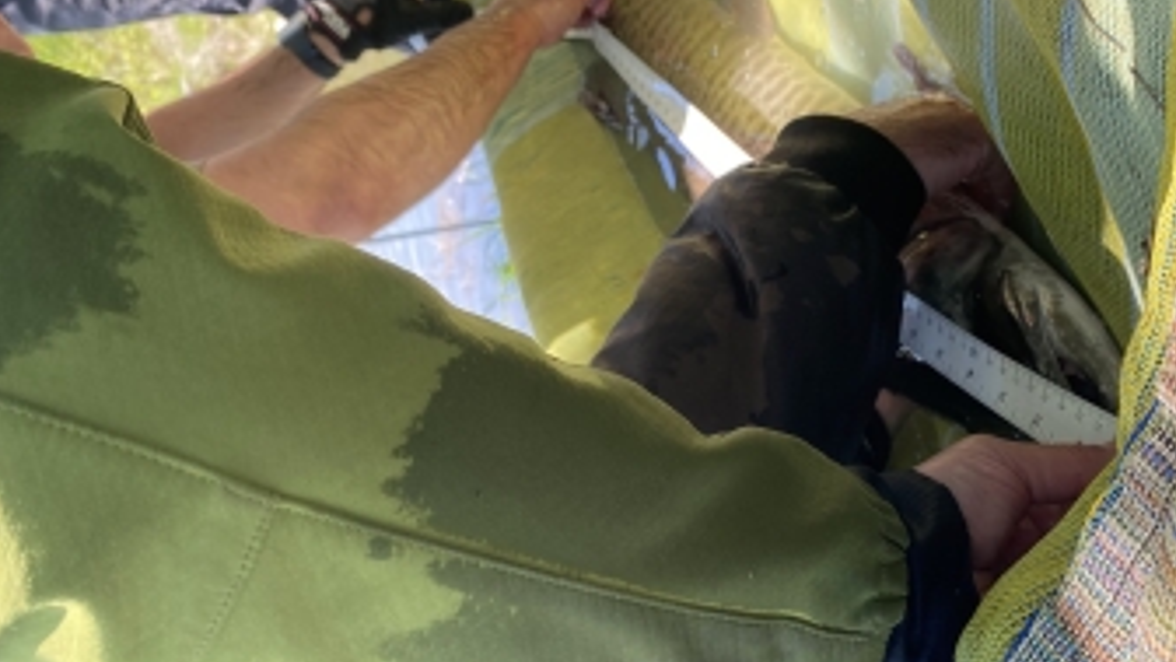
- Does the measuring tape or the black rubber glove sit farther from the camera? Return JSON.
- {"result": "black rubber glove"}
